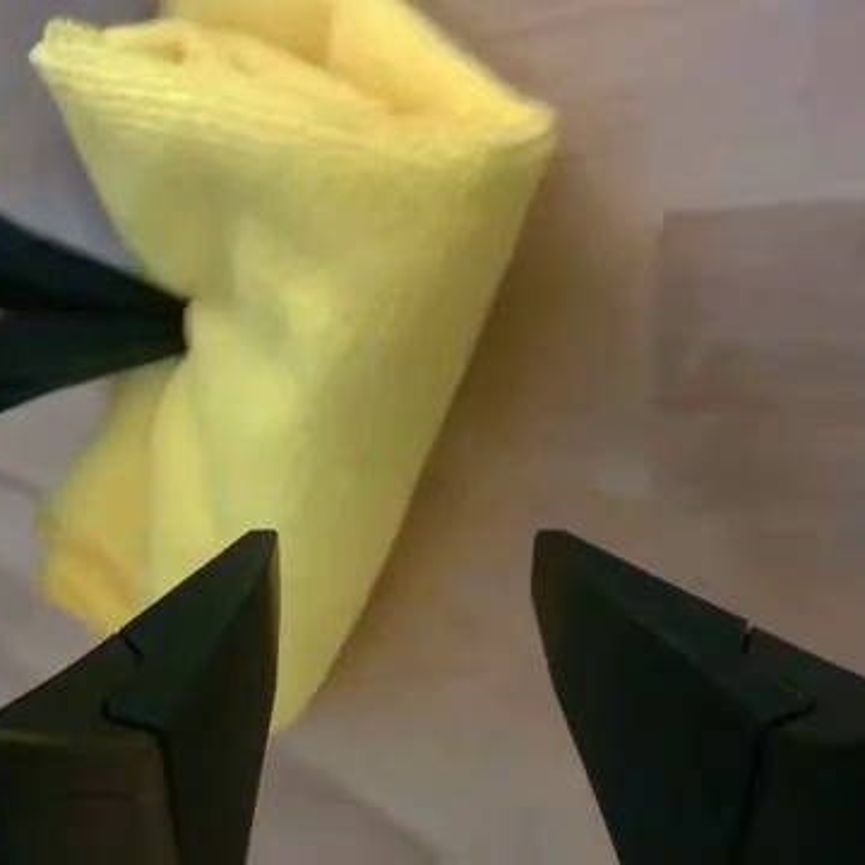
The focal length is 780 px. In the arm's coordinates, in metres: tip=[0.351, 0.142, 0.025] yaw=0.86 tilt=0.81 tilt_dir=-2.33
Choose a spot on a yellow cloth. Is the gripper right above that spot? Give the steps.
Yellow cloth: pixel (315, 154)
Where the gripper would land: (571, 496)
Offset right in the image ≈ -0.034 m
Offset up in the image ≈ 0.054 m
Image right, in the arm's axes = (cos(yaw), sin(yaw)) = (cos(0.86), sin(0.86)) = (0.652, 0.758)
Image up, in the arm's axes = (-sin(yaw), cos(yaw)) = (-0.758, 0.652)
Move = offset right * image right + offset up * image up = -0.034 * (0.652, 0.758) + 0.054 * (-0.758, 0.652) = (-0.063, 0.009) m
Goal = tip + move = (0.351, 0.142) + (-0.063, 0.009) = (0.288, 0.151) m
Length of the move = sqrt((-0.063)^2 + 0.009^2) = 0.064 m
Lined up (within 0.02 m)? 0.064 >= 0.02, so no
